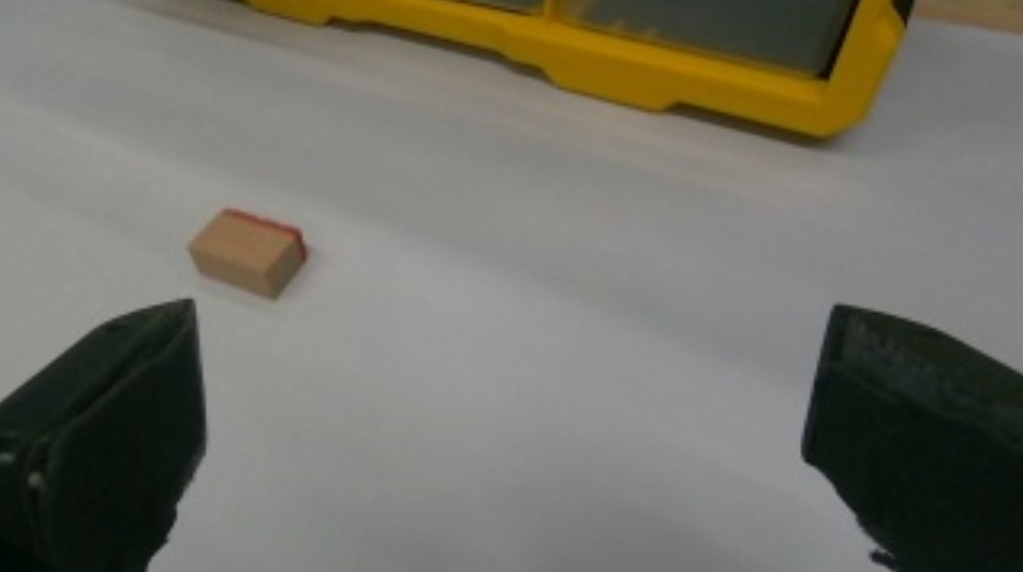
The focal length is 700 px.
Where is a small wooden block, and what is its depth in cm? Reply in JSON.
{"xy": [246, 249], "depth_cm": 25.2}
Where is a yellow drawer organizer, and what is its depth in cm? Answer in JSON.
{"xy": [725, 14], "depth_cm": 27.7}
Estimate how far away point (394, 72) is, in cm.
35.2
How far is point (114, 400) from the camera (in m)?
0.069
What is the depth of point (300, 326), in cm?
24.6
